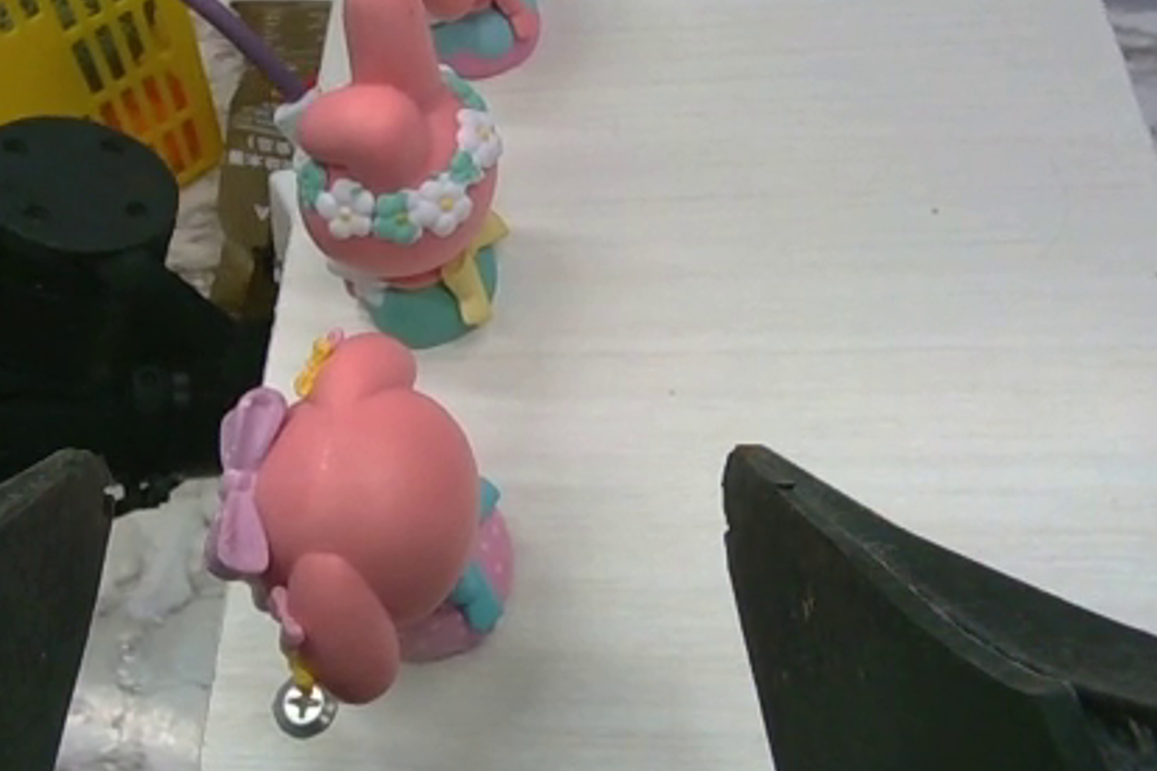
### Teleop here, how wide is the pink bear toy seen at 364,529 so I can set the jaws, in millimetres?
around 39 mm

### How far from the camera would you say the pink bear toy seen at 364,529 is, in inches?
around 6.4 in

